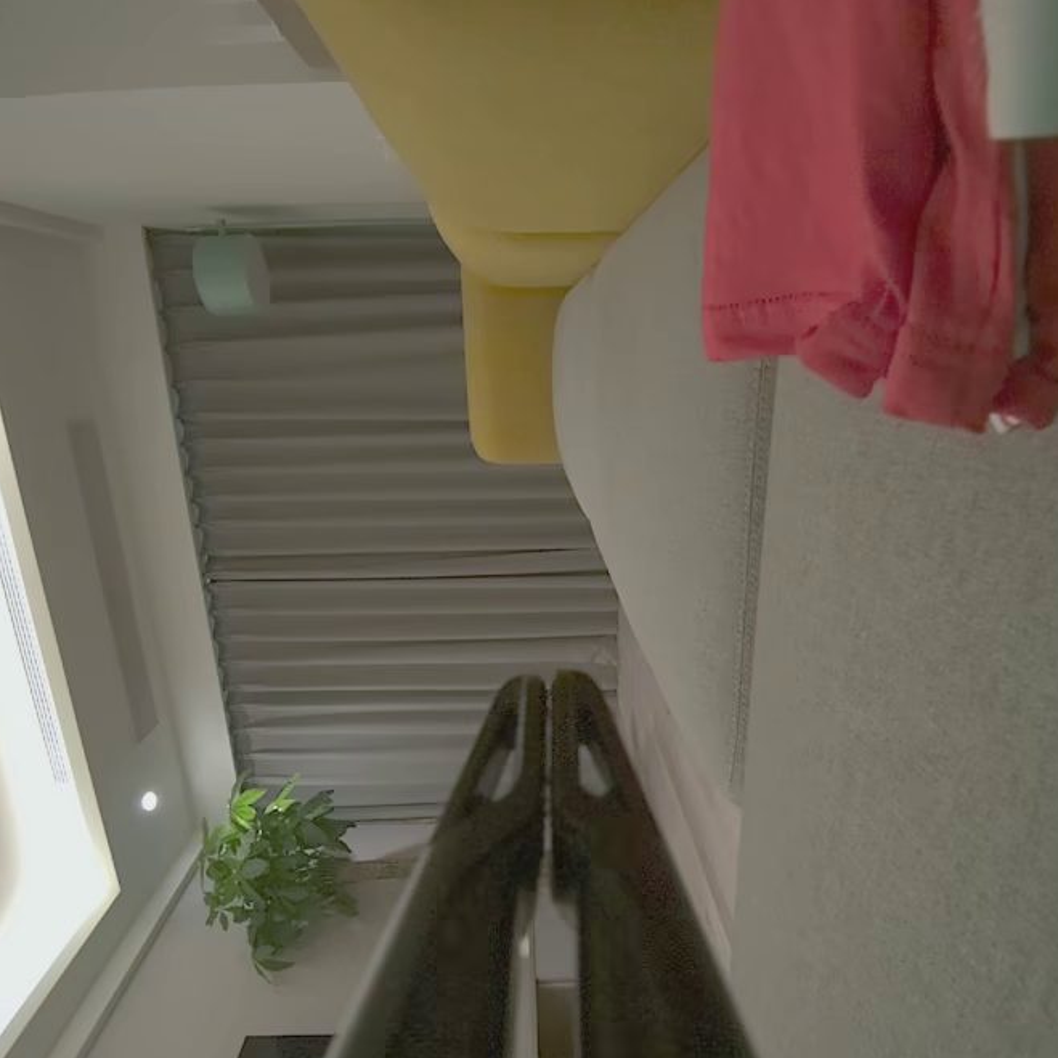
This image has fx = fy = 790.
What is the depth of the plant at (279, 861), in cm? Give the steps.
Physical size ~ 76.1 cm
Endpoints: (216, 926), (335, 806)
Size in the image = sqrt((335 - 216)**2 + (926 - 806)**2) = 169 px
Distance = focal length * physical size / size in the image = 790 * 76.1 / 169 = 355.7 cm
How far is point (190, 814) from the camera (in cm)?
418.6
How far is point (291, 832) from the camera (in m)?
3.40
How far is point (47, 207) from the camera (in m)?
2.80
